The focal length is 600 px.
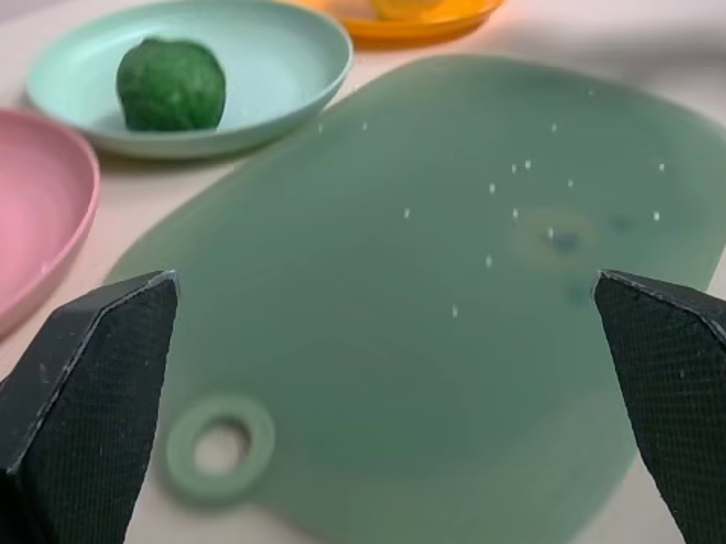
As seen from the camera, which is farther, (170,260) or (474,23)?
(474,23)

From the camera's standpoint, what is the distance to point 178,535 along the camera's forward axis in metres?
0.169

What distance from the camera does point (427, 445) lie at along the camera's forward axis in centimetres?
18.9

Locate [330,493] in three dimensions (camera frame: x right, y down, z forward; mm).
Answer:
(-10, 64, 177)

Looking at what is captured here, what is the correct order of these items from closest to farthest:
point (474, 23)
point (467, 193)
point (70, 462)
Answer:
point (70, 462), point (467, 193), point (474, 23)

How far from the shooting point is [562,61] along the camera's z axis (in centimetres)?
39.5

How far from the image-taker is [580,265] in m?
0.249

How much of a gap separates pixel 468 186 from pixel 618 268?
0.076m

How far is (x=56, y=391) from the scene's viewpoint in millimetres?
62

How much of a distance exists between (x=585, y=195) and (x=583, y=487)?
0.146 metres

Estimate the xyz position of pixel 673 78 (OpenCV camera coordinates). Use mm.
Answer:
(193, -121, 377)

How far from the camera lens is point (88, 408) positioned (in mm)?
67

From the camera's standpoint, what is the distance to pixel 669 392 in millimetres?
84

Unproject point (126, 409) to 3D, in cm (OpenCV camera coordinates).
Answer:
(-3.1, 1.8, 7.8)

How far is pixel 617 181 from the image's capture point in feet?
0.955

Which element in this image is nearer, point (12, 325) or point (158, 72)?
point (12, 325)

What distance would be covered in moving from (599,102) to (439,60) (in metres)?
0.105

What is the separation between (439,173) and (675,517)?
225 mm

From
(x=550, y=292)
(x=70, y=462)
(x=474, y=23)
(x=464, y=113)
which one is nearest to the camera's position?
(x=70, y=462)

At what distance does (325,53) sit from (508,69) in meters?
0.116

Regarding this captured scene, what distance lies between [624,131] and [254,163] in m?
0.197

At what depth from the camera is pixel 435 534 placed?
170 mm
